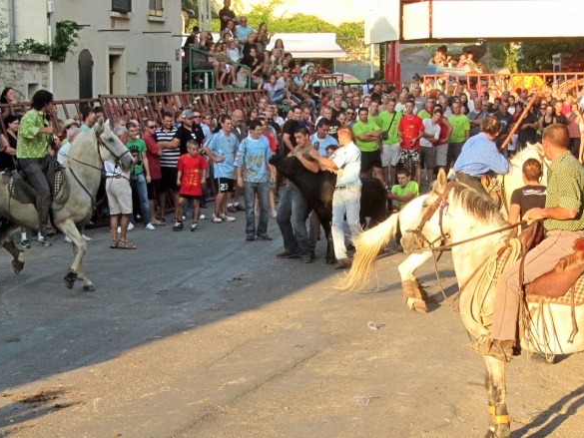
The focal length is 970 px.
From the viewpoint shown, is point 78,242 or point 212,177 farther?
point 212,177

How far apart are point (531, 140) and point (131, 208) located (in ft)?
35.7

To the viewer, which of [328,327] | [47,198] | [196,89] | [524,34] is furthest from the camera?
[524,34]

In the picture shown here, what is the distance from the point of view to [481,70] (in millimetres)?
36180

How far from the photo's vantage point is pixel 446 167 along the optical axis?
21594mm

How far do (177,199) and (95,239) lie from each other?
1.76 metres

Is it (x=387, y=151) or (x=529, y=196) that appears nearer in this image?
(x=529, y=196)

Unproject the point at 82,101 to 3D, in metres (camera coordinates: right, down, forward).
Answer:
(-3.84, -2.16, 17.93)

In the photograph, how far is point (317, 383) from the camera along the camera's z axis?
8.25 m

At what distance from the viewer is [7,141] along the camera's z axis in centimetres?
1584

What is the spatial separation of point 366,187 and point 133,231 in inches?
175

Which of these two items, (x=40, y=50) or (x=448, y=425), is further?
(x=40, y=50)

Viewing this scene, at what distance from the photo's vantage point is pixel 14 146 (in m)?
16.3

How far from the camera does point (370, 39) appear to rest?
3764 centimetres

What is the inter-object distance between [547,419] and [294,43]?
44.3m

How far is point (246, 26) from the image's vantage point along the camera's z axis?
31887 millimetres

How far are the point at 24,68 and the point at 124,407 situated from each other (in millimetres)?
13958

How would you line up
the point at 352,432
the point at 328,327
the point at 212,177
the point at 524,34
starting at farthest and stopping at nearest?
the point at 524,34, the point at 212,177, the point at 328,327, the point at 352,432

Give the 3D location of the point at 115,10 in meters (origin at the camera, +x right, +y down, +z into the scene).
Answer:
(-4.43, -5.24, 24.55)

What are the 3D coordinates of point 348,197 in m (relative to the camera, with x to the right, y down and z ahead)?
(0.76, -0.29, 12.97)

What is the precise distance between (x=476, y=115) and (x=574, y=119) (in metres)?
2.74

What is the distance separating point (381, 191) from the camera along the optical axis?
14.0 m

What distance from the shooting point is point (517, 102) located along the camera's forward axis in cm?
2395
